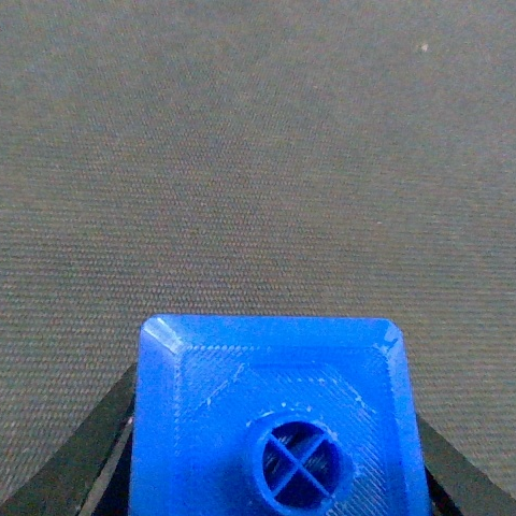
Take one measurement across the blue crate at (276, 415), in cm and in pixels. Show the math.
True span ≈ 4.8 cm
Opposite edges: (135, 415), (414, 415)
Span in the image = 414 − 135 = 279 px
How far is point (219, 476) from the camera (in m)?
0.064
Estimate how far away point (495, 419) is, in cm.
14.2
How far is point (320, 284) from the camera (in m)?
0.155
